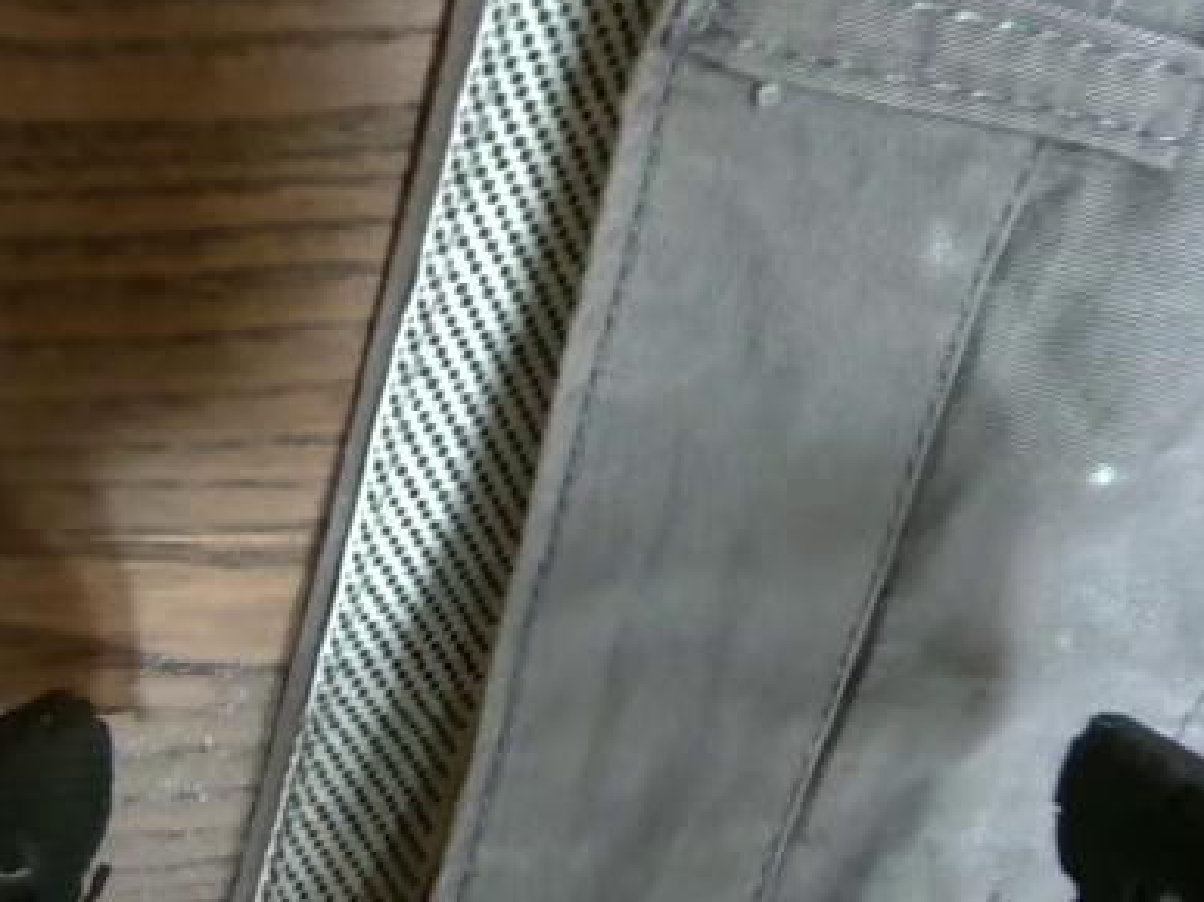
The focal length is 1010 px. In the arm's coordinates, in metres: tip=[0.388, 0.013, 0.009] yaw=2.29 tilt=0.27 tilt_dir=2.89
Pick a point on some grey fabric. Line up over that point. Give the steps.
Grey fabric: pixel (1028, 371)
Where the gripper would land: (562, 690)
Offset right in the image ≈ 0.045 m
Offset up in the image ≈ 0.034 m
Image right, in the arm's axes = (cos(yaw), sin(yaw)) = (cos(2.29), sin(2.29)) = (-0.659, 0.752)
Image up, in the arm's axes = (-sin(yaw), cos(yaw)) = (-0.752, -0.659)
Move = offset right × image right + offset up × image up = 0.045 × (-0.659, 0.752) + 0.034 × (-0.752, -0.659) = (-0.055, 0.011) m
Goal = tip + move = (0.388, 0.013) + (-0.055, 0.011) = (0.333, 0.024) m
Length of the move = √((-0.055)² + 0.011²) = 0.056 m
Lined up before moving (within 0.02 m)? 0.056 ≥ 0.02, so no
